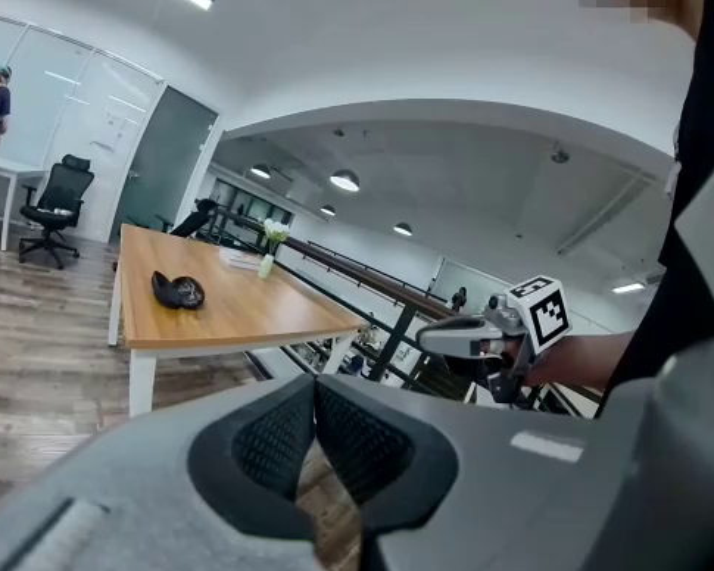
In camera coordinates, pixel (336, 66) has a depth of 1.65 metres.
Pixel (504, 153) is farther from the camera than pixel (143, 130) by 0.98 metres.
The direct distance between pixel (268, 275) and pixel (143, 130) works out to 3.05 metres.
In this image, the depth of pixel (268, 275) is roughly 1.18 metres.
